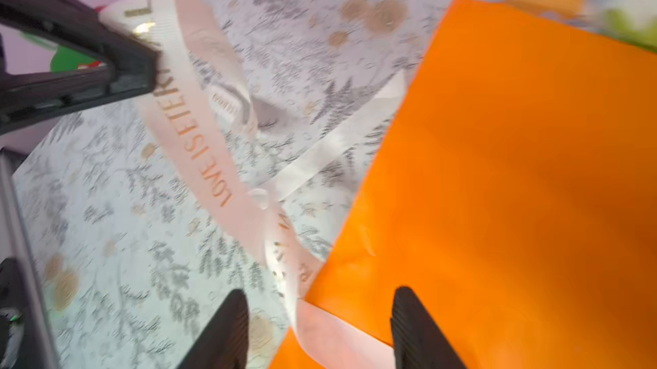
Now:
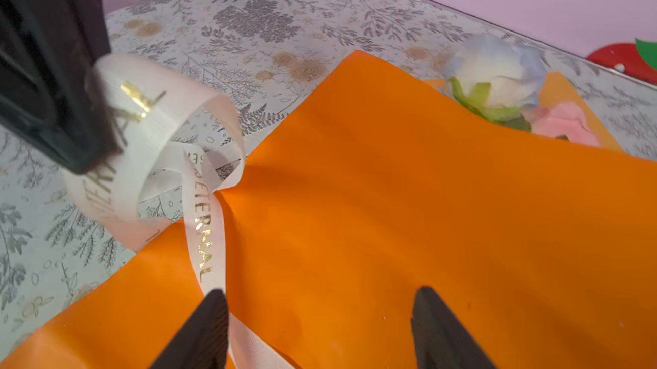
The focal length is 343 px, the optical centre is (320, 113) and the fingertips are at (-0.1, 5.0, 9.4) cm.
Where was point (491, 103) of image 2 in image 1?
out of view
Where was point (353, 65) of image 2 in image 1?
[457, 27]
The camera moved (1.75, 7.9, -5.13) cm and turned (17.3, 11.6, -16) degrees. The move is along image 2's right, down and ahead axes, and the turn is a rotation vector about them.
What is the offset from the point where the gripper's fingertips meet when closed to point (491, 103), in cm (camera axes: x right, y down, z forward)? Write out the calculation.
In image 1: out of view, so can't triangulate
Estimated depth ≈ 26.5 cm
Right of the camera = (x − centre x) × depth ÷ focal length = (491 − 320) × 26.5 ÷ 343 = 13.2 cm
Down from the camera = (y − centre y) × depth ÷ focal length = (103 − 113) × 26.5 ÷ 343 = -0.8 cm
From the fingertips = (right, down, depth) − fingertips = (13.2, -0.8, 26.5) − (-0.1, 5.0, 9.4) = (13.3, -5.8, 17.1) cm
If I closed now, would that point be between the fingertips? no
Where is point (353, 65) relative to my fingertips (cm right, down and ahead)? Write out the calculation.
In image 1: (457, 27)
Lens distortion: small
Without the rotation = (457, 27) rotated by (-17.3, -11.6, 16) degrees = (383, 162)
Disparity in y = 162 − 65 = 97 px
Pixels from centre = 162 − 113 = 49 px
Depth = (focal length × move down − pixels from centre × move ahead) ÷ disparity = (343 × 7.9 − 49 × (-5.13)) ÷ 97 = (2709.7 − (-251.37)) ÷ 97 = 2961.07 ÷ 97 = 30.5 cm
Right of the camera ≈ 2.9 cm
Down from the camera ≈ -4.1 cm
From the fingertips = (right, down, depth) − fingertips = (2.9, -4.1, 30.5) − (-0.1, 5.0, 9.4) = (3.0, -9.1, 21.1) cm
If I closed now, would that point be between the fingertips? no
